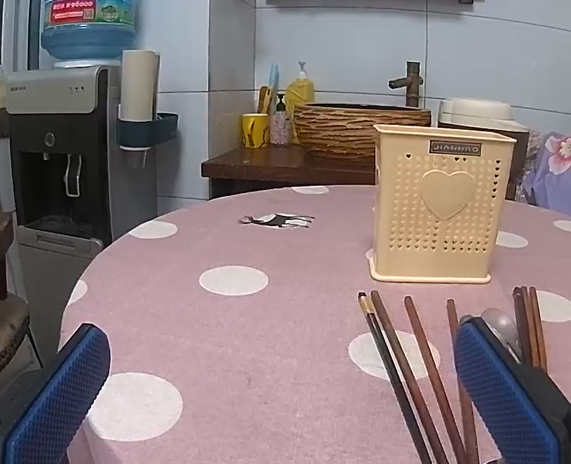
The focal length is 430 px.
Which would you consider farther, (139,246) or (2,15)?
(2,15)

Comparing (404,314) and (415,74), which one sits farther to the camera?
(415,74)

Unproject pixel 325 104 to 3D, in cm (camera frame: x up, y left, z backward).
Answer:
(40.6, -13.0, -133.0)

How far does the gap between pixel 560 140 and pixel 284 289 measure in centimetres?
89.3

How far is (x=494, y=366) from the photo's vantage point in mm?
86

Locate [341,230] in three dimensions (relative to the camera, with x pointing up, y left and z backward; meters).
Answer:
(0.002, -0.076, -0.588)

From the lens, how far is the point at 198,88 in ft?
3.57

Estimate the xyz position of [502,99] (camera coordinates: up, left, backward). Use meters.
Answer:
(0.437, -0.739, -1.276)

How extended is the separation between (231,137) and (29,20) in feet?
2.37

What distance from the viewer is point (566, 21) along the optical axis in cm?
112.5

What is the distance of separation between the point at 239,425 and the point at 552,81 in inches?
58.78

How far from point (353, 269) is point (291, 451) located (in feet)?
0.89

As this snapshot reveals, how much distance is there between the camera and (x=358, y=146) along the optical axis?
102.6 cm

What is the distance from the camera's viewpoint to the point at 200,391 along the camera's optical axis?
271 millimetres

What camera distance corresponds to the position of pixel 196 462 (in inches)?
8.27

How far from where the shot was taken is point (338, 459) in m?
0.22

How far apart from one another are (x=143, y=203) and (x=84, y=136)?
287 millimetres

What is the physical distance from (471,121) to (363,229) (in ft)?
1.60

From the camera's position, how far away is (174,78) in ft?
3.58

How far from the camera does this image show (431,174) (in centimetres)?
39.3

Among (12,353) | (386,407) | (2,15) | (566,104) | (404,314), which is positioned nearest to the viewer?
(386,407)

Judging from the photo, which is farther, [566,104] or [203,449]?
[566,104]

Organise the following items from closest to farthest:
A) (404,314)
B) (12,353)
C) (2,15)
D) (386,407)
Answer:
(386,407) < (404,314) < (12,353) < (2,15)
